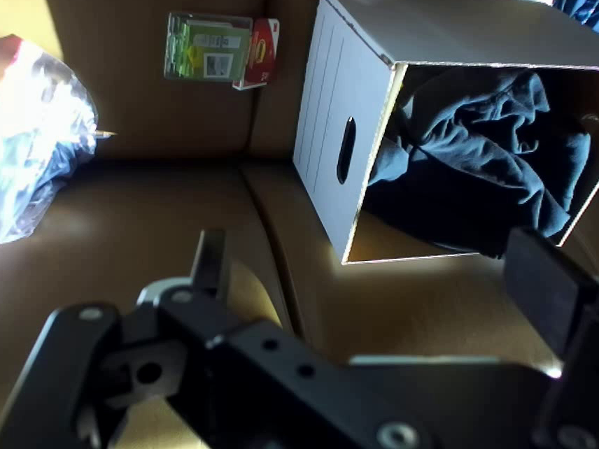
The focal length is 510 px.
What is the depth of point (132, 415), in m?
0.552
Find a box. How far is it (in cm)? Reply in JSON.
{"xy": [337, 85], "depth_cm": 71.2}
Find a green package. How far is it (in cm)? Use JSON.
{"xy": [211, 50], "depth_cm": 73.7}
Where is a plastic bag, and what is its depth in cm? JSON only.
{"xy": [34, 148], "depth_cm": 68.8}
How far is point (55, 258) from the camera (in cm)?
65.9
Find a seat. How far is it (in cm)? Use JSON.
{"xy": [138, 109], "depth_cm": 77.7}
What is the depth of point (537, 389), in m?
0.090
